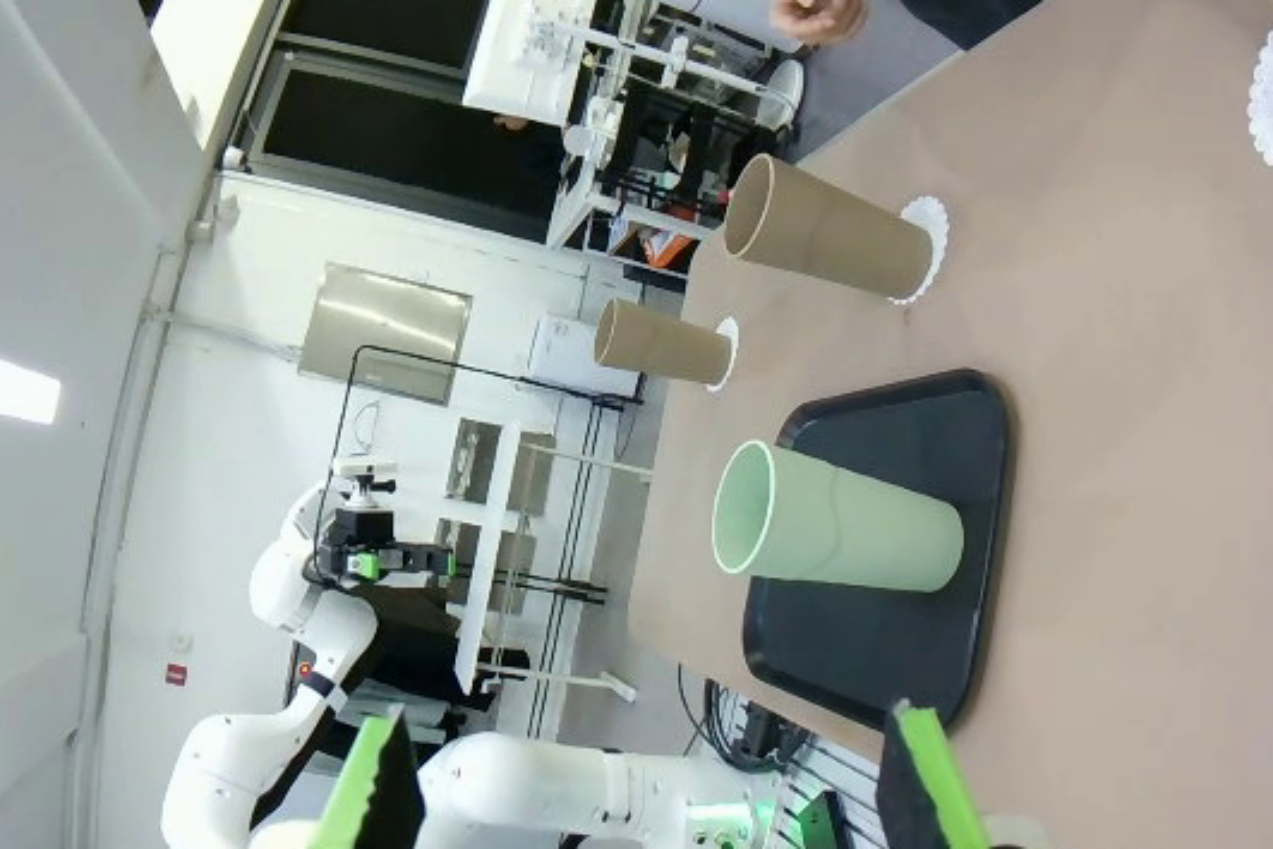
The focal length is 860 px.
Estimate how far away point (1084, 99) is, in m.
0.50
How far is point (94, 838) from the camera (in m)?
3.75
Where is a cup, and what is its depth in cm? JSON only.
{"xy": [797, 519], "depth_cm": 51.0}
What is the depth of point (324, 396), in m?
4.26
